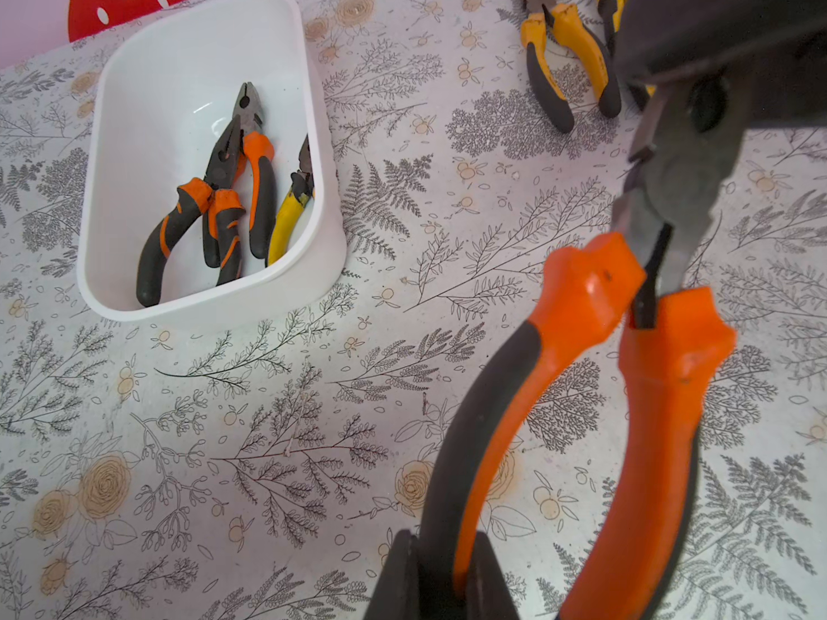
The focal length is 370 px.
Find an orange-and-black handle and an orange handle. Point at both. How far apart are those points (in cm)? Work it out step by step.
Orange-and-black handle: pixel (193, 194), depth ≈ 26.7 cm
Orange handle: pixel (538, 343), depth ≈ 7.0 cm
Offset in the image plane ≈ 22.2 cm
Depth offset = 26.7 - 7.0 = 19.7 cm
Total distance = √(offset in the image plane² + depth offset²) = √(22.2² + 19.7²) = 29.7 cm
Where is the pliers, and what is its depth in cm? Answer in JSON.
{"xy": [553, 15], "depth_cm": 28.1}
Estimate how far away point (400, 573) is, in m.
0.076
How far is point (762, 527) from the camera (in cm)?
18.8
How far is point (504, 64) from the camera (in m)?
0.296
